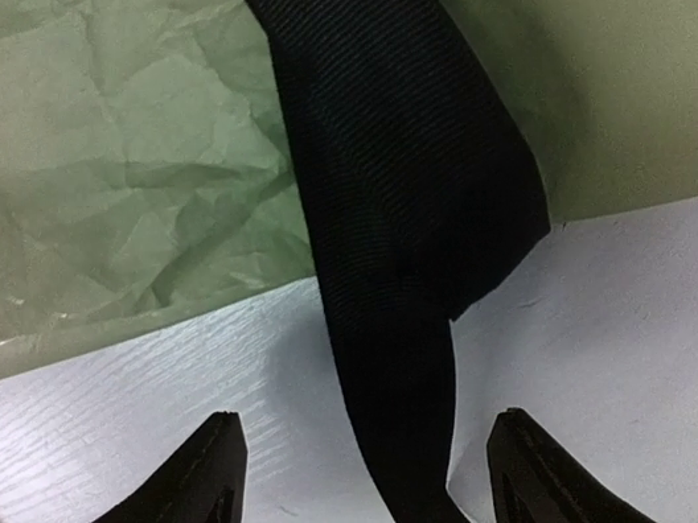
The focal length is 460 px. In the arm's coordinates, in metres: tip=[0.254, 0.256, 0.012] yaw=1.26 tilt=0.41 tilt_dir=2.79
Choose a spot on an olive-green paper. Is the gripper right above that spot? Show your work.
Olive-green paper: pixel (127, 200)
Where the gripper would land: (375, 421)
Error right in the picture ≈ -0.047 m
Error up in the picture ≈ 0.054 m
Picture right, in the arm's axes = (cos(yaw), sin(yaw)) = (cos(1.26), sin(1.26)) = (0.306, 0.952)
Picture up, in the arm's axes = (-sin(yaw), cos(yaw)) = (-0.952, 0.306)
Move = error right × picture right + error up × picture up = -0.047 × (0.306, 0.952) + 0.054 × (-0.952, 0.306) = (-0.066, -0.028) m
Target = tip + move = (0.254, 0.256) + (-0.066, -0.028) = (0.188, 0.228) m
Distance to move = √((-0.066)² + (-0.028)²) = 0.072 m
Lined up (within 0.02 m)? 0.072 ≥ 0.02, so no
